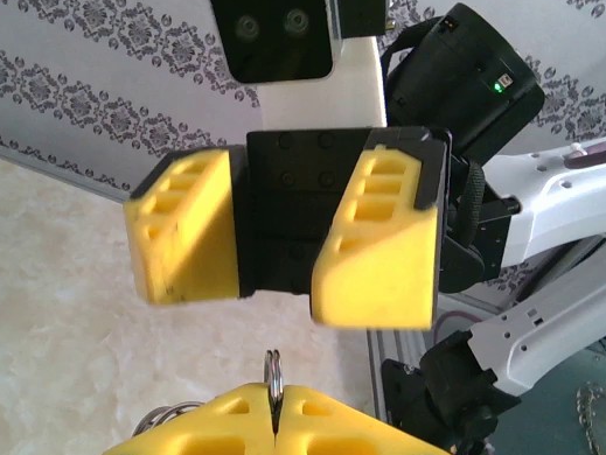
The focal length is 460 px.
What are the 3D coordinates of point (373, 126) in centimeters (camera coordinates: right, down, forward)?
(2.6, -3.8, 17.7)

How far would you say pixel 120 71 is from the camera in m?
0.618

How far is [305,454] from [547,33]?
2.154 ft

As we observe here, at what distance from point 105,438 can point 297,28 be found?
0.381 metres

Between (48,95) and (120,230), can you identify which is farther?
(48,95)

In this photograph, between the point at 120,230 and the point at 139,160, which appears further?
the point at 139,160

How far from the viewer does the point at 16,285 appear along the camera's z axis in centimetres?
46.2

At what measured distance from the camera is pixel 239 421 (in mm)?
74

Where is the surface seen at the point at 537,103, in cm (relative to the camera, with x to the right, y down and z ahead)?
(11.8, -6.2, 24.0)

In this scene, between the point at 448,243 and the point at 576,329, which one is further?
the point at 576,329

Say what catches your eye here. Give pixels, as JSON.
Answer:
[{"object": "keyring", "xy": [273, 370]}]

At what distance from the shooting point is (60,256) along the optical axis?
0.516m

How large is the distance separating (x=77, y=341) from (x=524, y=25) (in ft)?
2.062

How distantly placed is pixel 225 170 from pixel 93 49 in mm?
553

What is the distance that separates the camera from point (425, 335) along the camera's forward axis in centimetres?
69.6

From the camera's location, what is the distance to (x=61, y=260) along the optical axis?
1.680ft

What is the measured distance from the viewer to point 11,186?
0.566 meters

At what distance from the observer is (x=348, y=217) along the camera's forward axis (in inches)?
4.71
